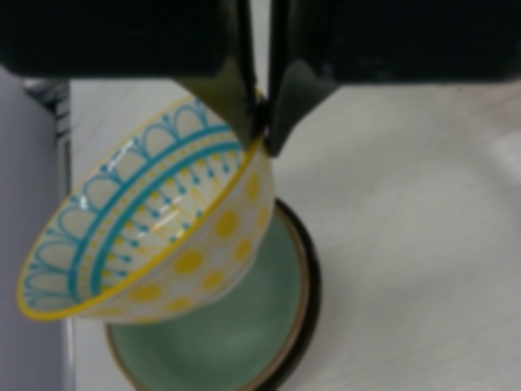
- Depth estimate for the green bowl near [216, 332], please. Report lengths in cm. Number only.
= 24
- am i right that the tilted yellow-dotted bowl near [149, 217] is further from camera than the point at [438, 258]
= No.
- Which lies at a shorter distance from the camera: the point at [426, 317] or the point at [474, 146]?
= point at [426, 317]
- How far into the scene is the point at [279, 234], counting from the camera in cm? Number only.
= 23
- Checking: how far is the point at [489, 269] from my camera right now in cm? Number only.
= 23
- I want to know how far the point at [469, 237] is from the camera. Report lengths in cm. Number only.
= 24
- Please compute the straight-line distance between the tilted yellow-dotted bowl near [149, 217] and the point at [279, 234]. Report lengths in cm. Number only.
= 8
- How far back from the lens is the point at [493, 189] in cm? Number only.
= 24
